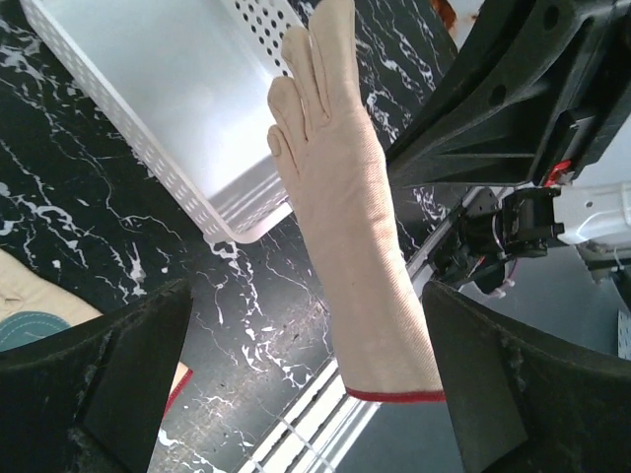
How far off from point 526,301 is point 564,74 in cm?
60.1

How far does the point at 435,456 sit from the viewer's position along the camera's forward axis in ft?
1.666

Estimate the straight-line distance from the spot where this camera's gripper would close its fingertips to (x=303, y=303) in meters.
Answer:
0.304

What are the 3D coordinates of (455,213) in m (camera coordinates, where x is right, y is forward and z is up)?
(0.230, 0.600, 0.042)

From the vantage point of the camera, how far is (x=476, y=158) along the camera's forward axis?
0.206 metres

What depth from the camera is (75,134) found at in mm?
357

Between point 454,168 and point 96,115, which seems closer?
point 454,168

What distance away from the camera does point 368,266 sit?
0.194 meters

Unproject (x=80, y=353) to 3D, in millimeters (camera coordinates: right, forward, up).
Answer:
(-47, 79, -23)

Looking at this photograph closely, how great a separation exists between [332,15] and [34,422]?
0.229m

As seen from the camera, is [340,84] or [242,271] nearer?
[340,84]

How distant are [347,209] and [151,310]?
4.67 inches

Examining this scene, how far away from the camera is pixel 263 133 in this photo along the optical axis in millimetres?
453

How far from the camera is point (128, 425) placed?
0.099 m

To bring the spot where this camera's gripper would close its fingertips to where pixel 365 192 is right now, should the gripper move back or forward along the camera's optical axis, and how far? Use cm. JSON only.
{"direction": "forward", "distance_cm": 4.3}

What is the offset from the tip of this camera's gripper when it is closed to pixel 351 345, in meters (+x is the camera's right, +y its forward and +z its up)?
(0.025, 0.063, -0.039)

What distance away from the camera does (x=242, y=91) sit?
1.460ft

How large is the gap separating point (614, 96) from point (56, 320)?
39.0 centimetres

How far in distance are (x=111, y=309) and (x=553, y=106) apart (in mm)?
360

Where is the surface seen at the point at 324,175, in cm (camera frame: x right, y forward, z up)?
(1.0, 22.2, 3.7)

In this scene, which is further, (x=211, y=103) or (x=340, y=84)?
(x=211, y=103)

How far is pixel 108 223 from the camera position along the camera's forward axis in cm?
36.0

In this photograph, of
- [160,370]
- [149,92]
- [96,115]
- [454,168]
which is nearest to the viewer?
[160,370]

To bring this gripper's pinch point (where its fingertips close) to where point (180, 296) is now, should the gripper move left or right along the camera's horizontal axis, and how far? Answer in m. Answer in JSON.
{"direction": "left", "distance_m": 0.044}

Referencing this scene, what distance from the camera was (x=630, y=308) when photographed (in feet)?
2.748

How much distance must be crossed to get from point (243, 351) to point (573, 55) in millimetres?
362

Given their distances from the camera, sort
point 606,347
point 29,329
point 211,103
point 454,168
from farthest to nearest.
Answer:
1. point 606,347
2. point 211,103
3. point 29,329
4. point 454,168
